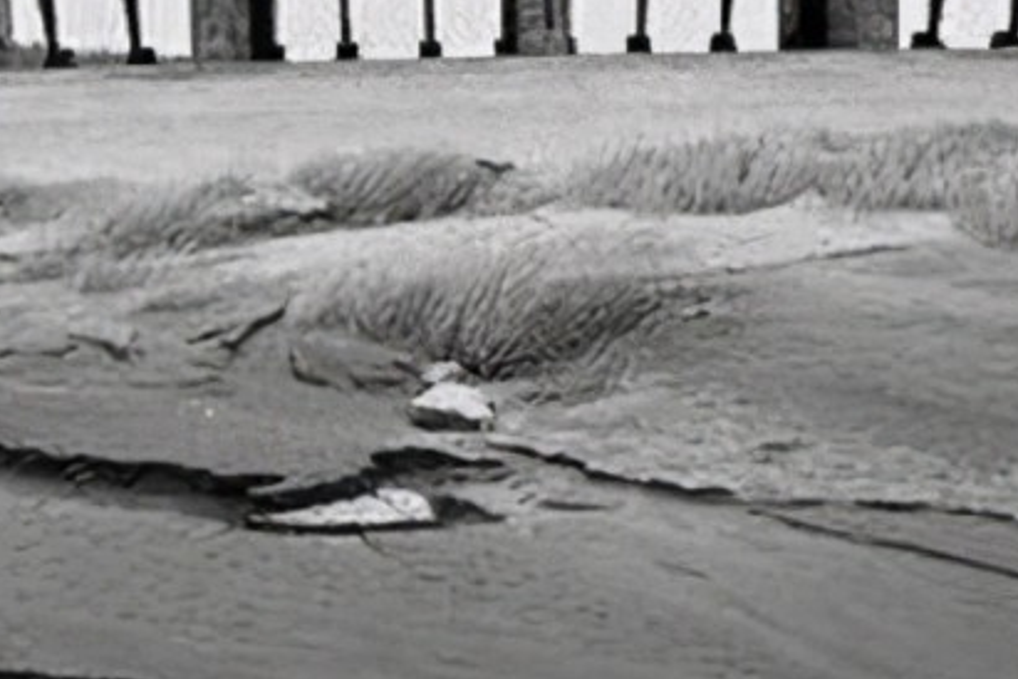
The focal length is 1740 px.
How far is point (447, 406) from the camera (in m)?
5.77
